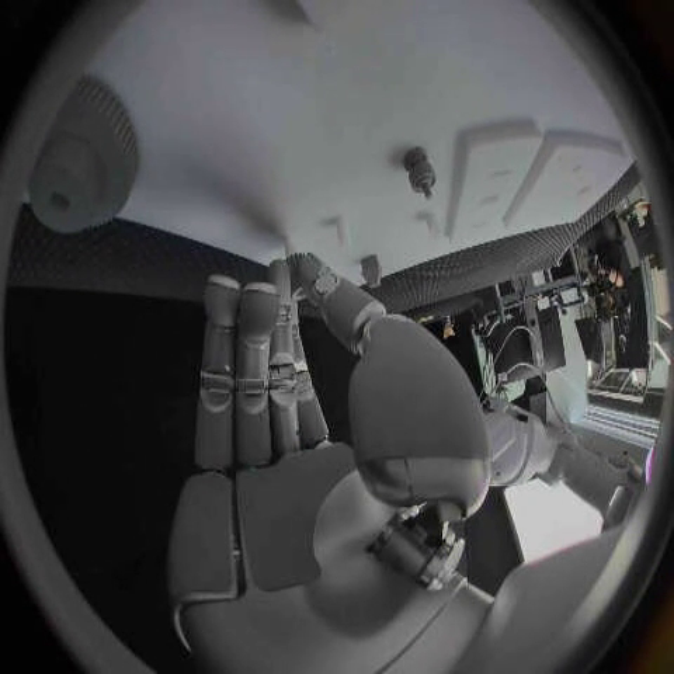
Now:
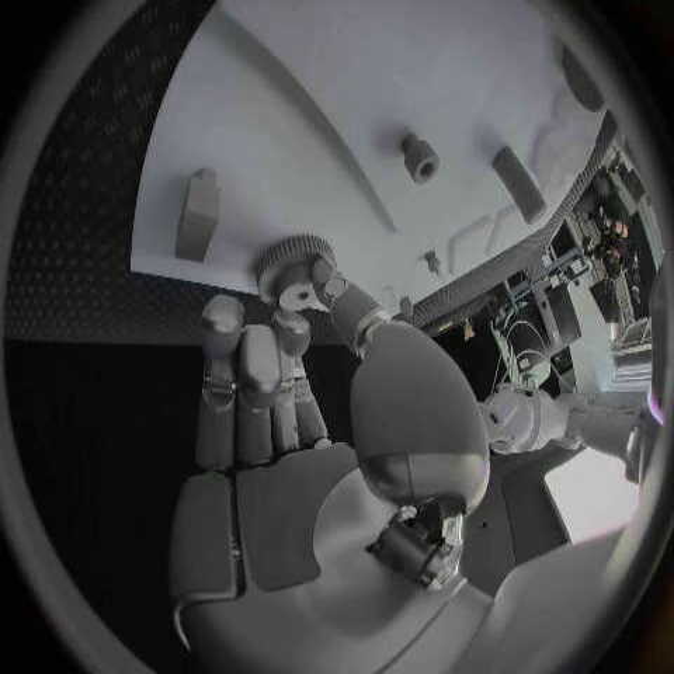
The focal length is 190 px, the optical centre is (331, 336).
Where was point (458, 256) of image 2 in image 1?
[467, 194]
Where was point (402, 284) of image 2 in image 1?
[361, 225]
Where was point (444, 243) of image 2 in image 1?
[445, 146]
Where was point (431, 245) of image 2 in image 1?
[417, 131]
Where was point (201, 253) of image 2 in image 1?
moved
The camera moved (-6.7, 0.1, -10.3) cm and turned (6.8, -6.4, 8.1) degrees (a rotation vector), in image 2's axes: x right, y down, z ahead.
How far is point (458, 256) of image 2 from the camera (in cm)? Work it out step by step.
Same point in image 1: (467, 194)
Lens distortion: too large to triangulate
Estimated depth ≈ 19.8 cm
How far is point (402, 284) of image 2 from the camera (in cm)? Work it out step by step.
Same point in image 1: (361, 225)
Lens distortion: too large to triangulate
Estimated depth ≈ 24.3 cm
